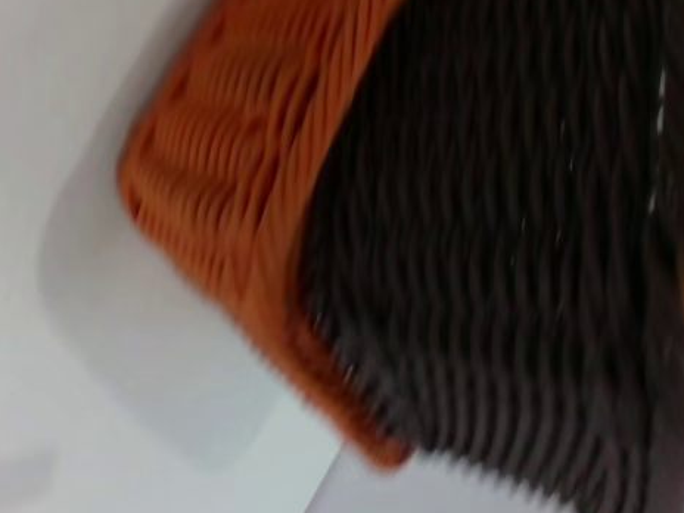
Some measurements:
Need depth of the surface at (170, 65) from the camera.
Estimated at 29.7 cm.
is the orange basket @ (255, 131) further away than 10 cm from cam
yes
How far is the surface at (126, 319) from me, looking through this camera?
Somewhere near 32.2 cm.
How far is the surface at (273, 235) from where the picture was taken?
Estimated at 21.6 cm.
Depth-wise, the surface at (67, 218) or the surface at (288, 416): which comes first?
The nearer one is the surface at (67, 218).
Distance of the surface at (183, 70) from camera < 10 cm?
no
